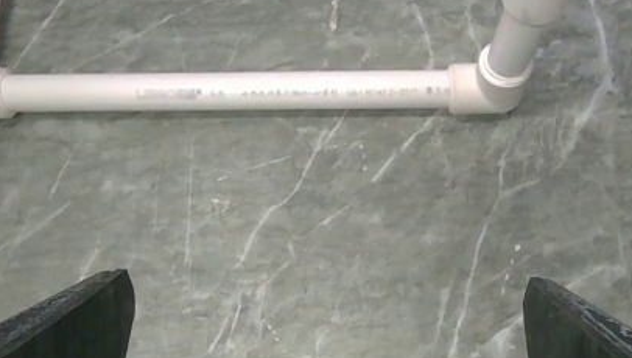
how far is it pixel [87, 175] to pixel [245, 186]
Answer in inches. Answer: They're about 4.3 inches apart.
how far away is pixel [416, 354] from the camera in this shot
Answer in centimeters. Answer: About 40.1 centimeters from the camera.
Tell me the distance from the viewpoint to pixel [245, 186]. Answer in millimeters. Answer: It's roughly 451 millimeters from the lens.
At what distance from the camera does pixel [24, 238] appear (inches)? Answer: Estimated at 17.8 inches.
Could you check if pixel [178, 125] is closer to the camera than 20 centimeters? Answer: no
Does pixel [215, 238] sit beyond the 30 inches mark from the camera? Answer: no
